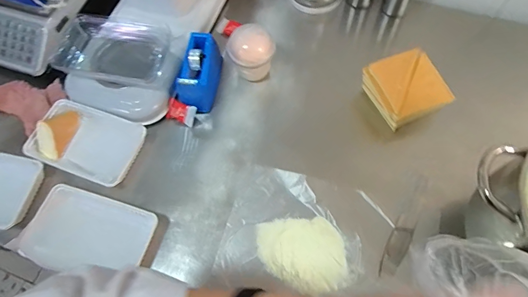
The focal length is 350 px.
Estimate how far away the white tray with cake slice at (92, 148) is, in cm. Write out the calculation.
Endpoints: (34, 131), (130, 167)
Physical span ≈ 19.8 cm
Span in pixels = √((130 − 34)² + (167 − 131)²) = 103 px
Depth = focal length × physical span ÷ span in pixels = 350 × 19.8 ÷ 103 = 67.3 cm
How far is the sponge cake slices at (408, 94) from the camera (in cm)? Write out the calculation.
Endpoints: (371, 101), (436, 69)
Physical span ≈ 14.0 cm
Span in pixels = √((436 − 371)² + (101 − 69)²) = 72 px
Depth = focal length × physical span ÷ span in pixels = 350 × 14.0 ÷ 72 = 68.1 cm
